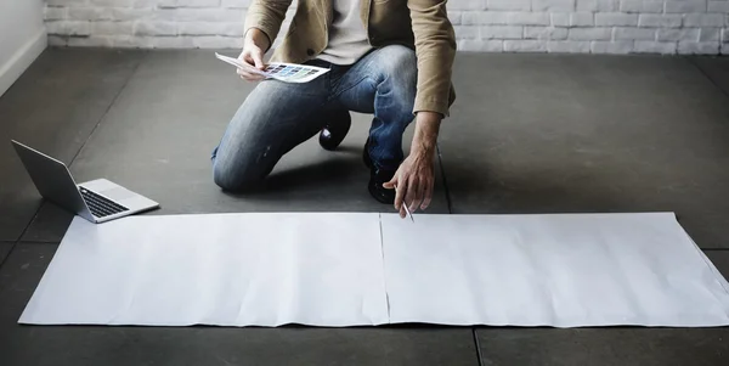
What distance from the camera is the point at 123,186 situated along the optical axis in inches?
99.9

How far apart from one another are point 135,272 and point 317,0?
84 cm

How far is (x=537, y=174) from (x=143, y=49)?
1.79 m

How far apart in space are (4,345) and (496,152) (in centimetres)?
152

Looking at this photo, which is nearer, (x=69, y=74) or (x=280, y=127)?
(x=280, y=127)

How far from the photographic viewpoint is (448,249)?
2.19 metres

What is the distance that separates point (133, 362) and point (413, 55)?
1.08m

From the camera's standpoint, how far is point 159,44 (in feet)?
12.3

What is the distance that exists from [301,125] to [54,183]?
639 mm

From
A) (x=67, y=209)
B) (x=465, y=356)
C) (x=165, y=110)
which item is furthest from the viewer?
(x=165, y=110)

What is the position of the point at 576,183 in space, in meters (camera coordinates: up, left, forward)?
(0.00, -0.58, 2.62)

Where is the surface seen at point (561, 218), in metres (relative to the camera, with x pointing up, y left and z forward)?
(-0.09, -0.49, 2.37)

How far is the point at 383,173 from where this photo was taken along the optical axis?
8.15 feet

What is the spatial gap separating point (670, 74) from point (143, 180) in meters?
2.02

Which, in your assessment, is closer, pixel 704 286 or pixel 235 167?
pixel 704 286

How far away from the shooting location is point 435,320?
192 cm

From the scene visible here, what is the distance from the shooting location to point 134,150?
279cm

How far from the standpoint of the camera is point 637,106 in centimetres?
322

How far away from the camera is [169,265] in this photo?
2.11m

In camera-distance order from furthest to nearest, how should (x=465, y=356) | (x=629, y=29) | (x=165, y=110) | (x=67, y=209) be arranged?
(x=629, y=29)
(x=165, y=110)
(x=67, y=209)
(x=465, y=356)

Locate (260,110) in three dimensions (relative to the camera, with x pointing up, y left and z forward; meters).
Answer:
(0.19, 0.27, 2.46)

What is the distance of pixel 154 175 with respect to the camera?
103 inches

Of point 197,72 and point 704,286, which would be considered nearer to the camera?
point 704,286
